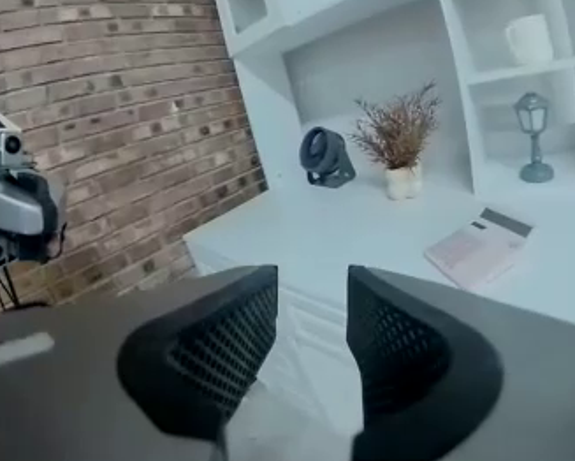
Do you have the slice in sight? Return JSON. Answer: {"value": false}
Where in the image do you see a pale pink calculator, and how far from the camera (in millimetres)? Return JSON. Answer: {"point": [477, 247], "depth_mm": 357}
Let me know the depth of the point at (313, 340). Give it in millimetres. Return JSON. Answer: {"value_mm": 531}
